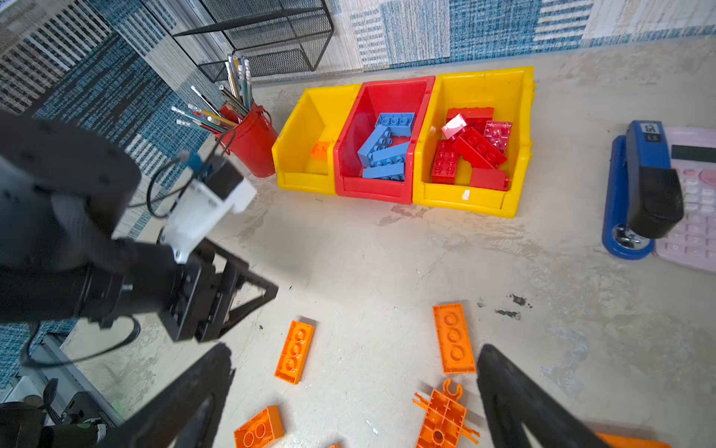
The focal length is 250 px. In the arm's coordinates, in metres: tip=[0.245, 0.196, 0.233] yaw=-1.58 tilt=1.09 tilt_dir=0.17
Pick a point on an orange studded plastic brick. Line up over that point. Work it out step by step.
Orange studded plastic brick: pixel (453, 338)
Where the gripper would land: (421, 388)
Gap right in the image ~ 0.042 m
Gap up in the image ~ 0.042 m
Image right, in the arm's axes = (cos(yaw), sin(yaw)) = (cos(-1.58), sin(-1.58)) = (-0.009, -1.000)
Image up, in the arm's axes = (-sin(yaw), cos(yaw)) = (1.000, -0.009)
Move = gap right * image right + gap up * image up = 0.042 * (-0.009, -1.000) + 0.042 * (1.000, -0.009) = (0.042, -0.042) m
Goal = tip + move = (0.245, 0.196) + (0.042, -0.042) = (0.287, 0.154) m
Length of the move = sqrt(0.042**2 + (-0.042)**2) = 0.059 m
Lined up before moving (within 0.02 m)? 0.059 >= 0.02, so no
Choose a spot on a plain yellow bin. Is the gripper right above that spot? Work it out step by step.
Plain yellow bin: pixel (501, 89)
Where the gripper would land: (421, 388)
Gap right in the image ~ 0.165 m
Gap up in the image ~ 0.319 m
Image right, in the arm's axes = (cos(yaw), sin(yaw)) = (cos(-1.58), sin(-1.58)) = (-0.009, -1.000)
Image up, in the arm's axes = (-sin(yaw), cos(yaw)) = (1.000, -0.009)
Move = gap right * image right + gap up * image up = 0.165 * (-0.009, -1.000) + 0.319 * (1.000, -0.009) = (0.318, -0.168) m
Goal = tip + move = (0.245, 0.196) + (0.318, -0.168) = (0.563, 0.028) m
Length of the move = sqrt(0.318**2 + (-0.168)**2) = 0.360 m
Lined up (within 0.02 m)? 0.360 >= 0.02, so no
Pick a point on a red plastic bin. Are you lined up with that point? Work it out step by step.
Red plastic bin: pixel (384, 97)
Where the gripper would land: (421, 388)
Gap right in the image ~ 0.007 m, ignoring height (the point only appears left of the landing spot because of the viewpoint)
Gap up in the image ~ 0.383 m
Image right, in the arm's axes = (cos(yaw), sin(yaw)) = (cos(-1.58), sin(-1.58)) = (-0.009, -1.000)
Image up, in the arm's axes = (-sin(yaw), cos(yaw)) = (1.000, -0.009)
Move = gap right * image right + gap up * image up = 0.007 * (-0.009, -1.000) + 0.383 * (1.000, -0.009) = (0.383, -0.010) m
Goal = tip + move = (0.245, 0.196) + (0.383, -0.010) = (0.628, 0.186) m
Length of the move = sqrt(0.383**2 + (-0.010)**2) = 0.383 m
Lined up (within 0.02 m)? 0.383 >= 0.02, so no
